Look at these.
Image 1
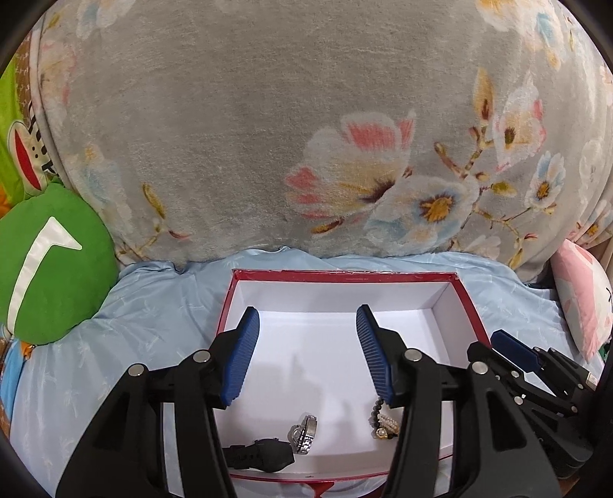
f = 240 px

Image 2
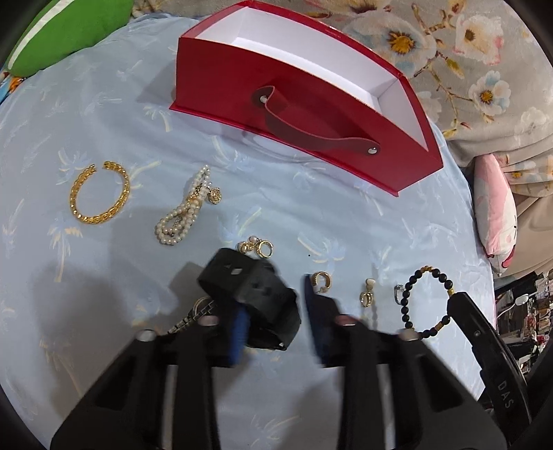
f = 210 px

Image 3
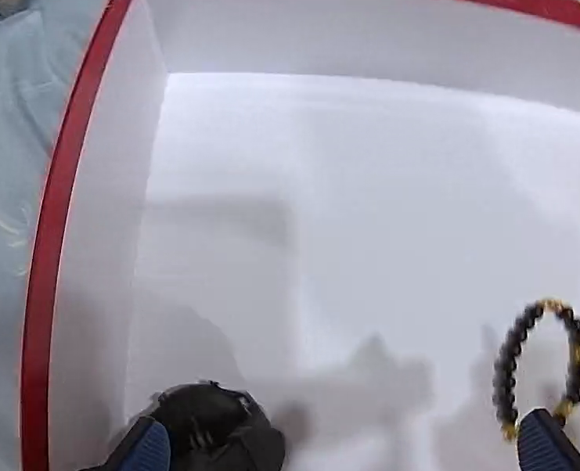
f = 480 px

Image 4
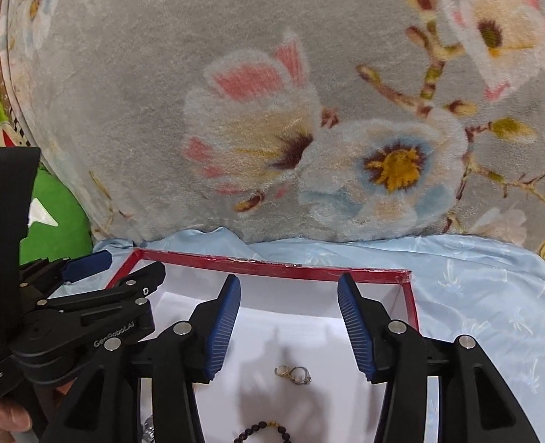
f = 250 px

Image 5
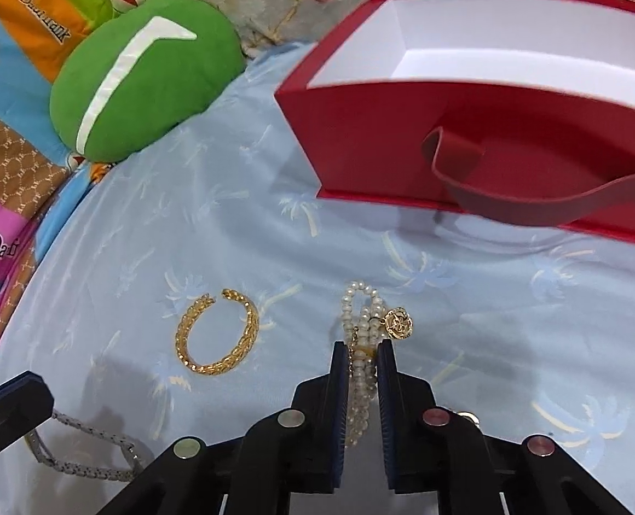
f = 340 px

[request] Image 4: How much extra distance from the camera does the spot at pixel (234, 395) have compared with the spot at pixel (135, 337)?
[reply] 11 centimeters
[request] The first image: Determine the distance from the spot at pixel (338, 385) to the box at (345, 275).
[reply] 15 centimeters
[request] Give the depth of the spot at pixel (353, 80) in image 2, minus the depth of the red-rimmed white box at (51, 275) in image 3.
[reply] 19 centimeters
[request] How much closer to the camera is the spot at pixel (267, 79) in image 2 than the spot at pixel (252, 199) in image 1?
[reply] 18 centimeters
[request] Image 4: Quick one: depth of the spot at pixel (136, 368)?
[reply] 6 centimeters
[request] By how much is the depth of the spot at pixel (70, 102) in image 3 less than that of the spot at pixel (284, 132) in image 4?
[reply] 10 centimeters
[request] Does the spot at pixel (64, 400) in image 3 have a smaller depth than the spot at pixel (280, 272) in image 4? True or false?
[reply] true
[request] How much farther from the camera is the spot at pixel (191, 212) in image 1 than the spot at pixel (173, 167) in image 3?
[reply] 10 centimeters
